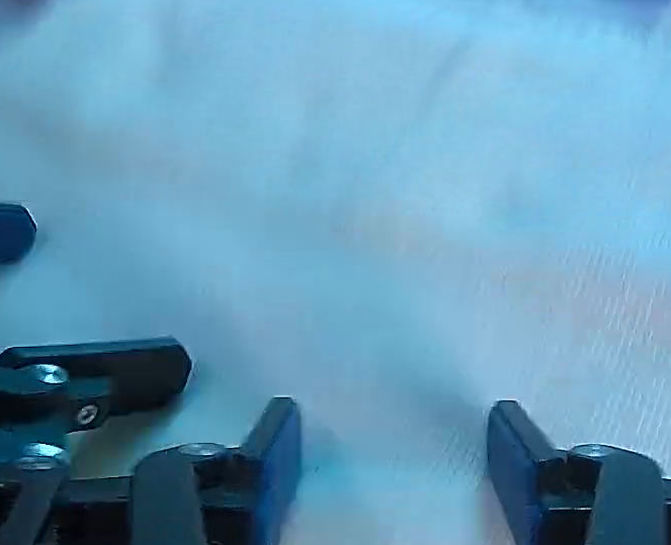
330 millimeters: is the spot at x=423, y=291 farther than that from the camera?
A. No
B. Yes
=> A
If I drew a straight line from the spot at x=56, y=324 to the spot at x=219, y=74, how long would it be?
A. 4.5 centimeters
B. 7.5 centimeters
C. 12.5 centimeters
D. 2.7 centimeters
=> C
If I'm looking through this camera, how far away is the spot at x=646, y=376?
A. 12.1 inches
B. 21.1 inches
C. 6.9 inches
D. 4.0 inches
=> C
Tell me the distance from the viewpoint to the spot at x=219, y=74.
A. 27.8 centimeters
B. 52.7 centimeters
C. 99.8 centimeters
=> A
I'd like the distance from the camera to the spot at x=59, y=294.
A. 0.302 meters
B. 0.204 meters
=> B
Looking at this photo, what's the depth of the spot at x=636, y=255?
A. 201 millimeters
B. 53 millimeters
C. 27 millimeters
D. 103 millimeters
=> A
